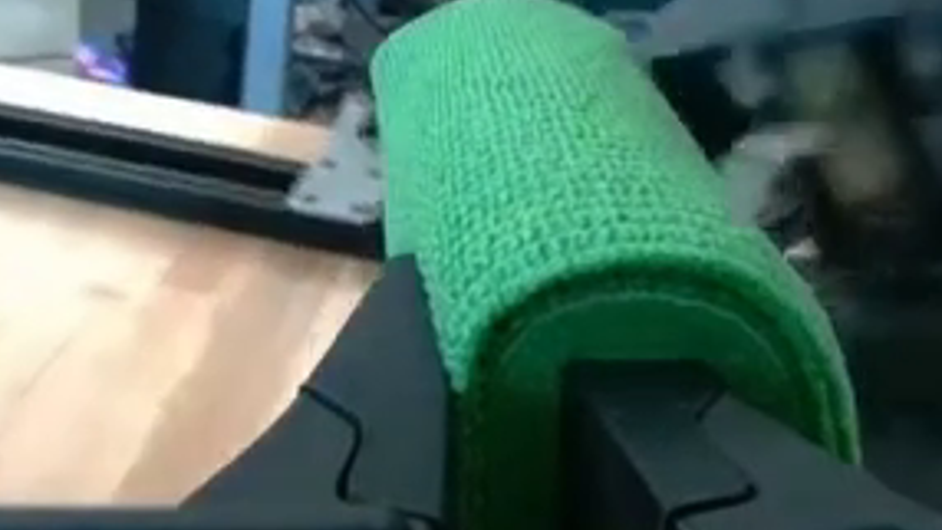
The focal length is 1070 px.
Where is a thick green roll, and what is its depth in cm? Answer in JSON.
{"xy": [554, 202], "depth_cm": 9.2}
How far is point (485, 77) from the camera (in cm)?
12.4
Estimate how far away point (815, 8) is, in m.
0.160
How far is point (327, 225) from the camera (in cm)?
61.6
